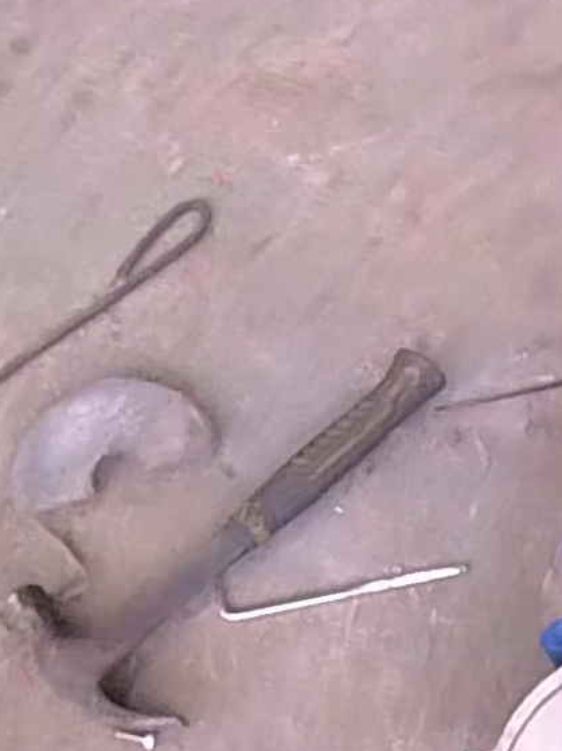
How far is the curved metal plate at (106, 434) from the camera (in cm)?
62.3
